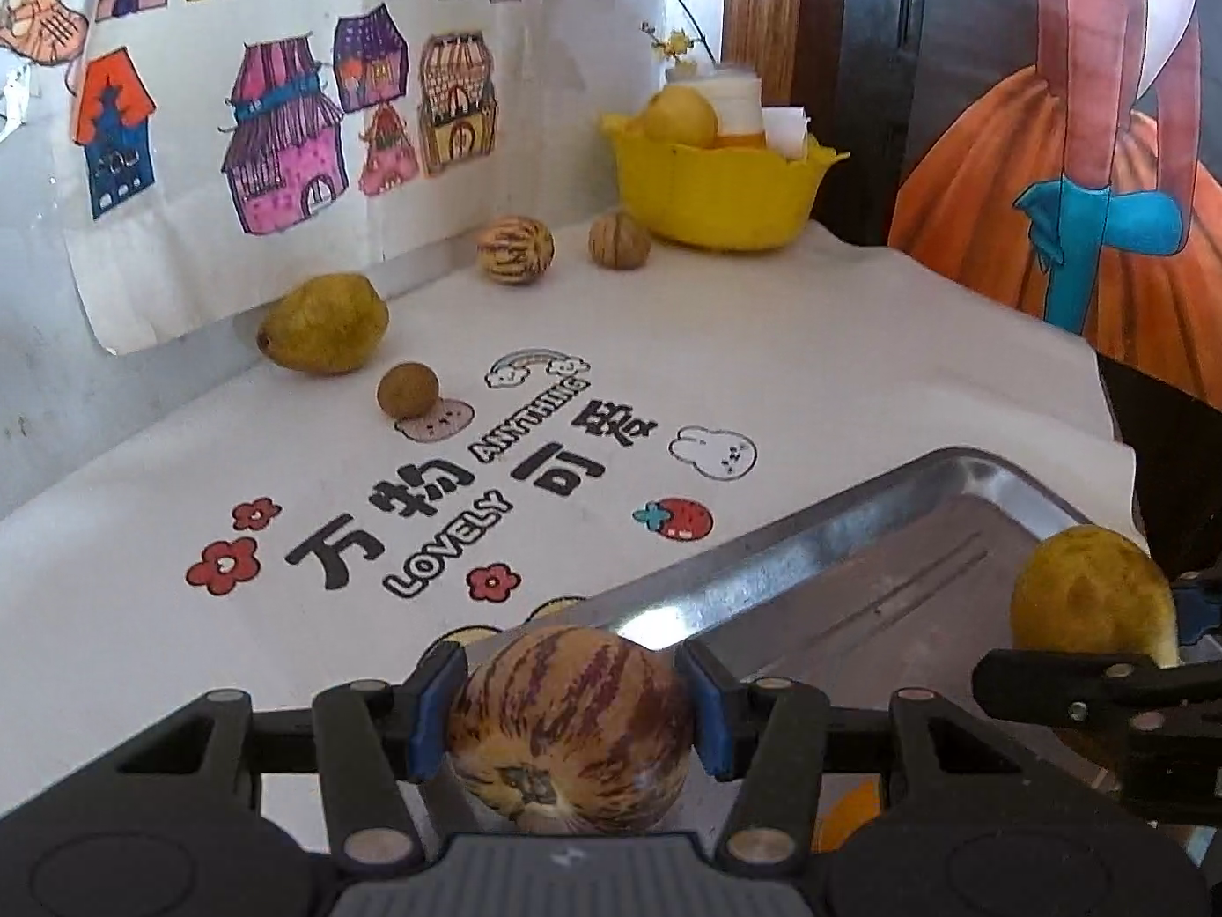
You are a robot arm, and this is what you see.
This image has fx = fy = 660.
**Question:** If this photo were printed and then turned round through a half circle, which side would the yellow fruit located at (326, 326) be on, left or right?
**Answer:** right

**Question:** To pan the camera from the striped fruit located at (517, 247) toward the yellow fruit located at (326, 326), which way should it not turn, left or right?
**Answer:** right

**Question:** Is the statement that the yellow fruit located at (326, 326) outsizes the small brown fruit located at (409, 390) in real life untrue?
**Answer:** no

